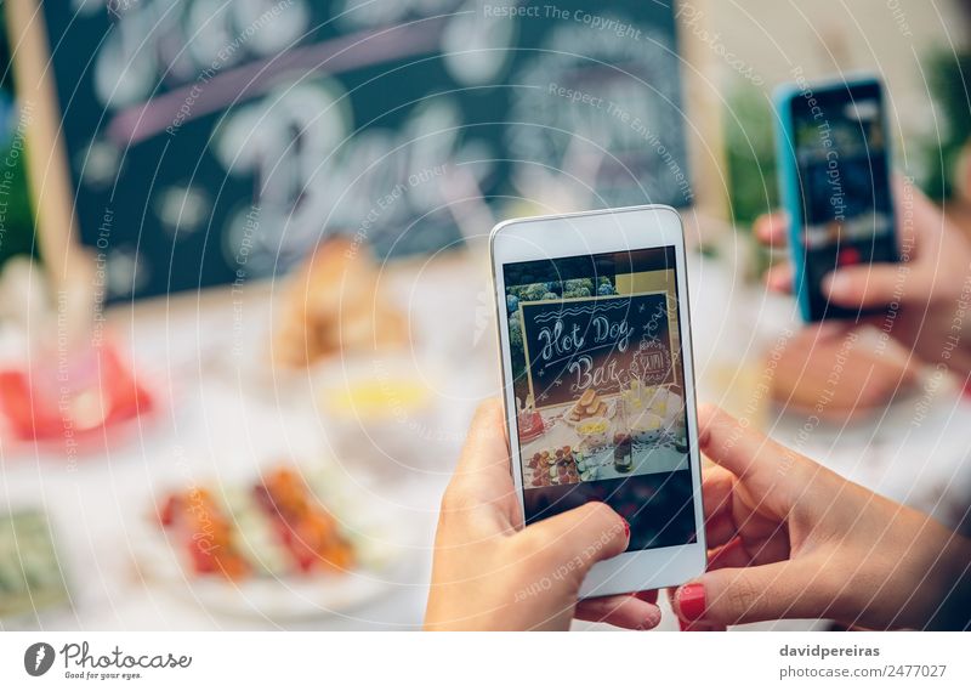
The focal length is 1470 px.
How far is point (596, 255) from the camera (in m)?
0.801
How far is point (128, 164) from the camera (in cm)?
84.3
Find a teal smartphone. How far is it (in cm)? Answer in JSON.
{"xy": [834, 183], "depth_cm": 81.2}
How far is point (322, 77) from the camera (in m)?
0.829
